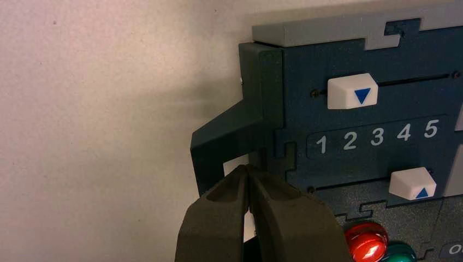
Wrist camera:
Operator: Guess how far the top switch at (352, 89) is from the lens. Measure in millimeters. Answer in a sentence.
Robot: The top switch at (352, 89) has a depth from the camera of 90 mm.
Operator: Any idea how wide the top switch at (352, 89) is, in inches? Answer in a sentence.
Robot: The true width of the top switch at (352, 89) is 0.5 in.
